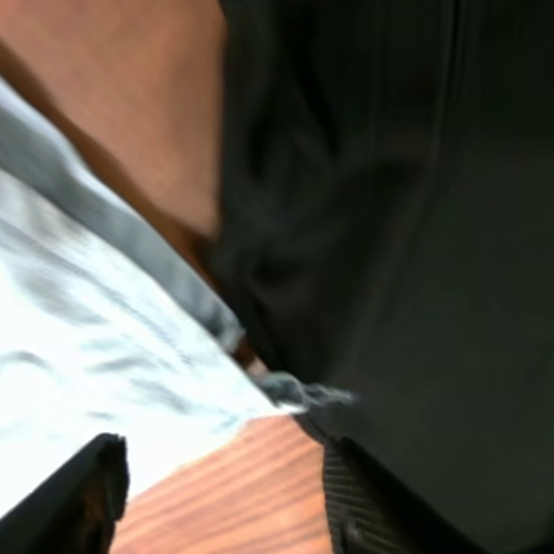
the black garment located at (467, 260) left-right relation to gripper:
right
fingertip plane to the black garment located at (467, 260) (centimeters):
9.0
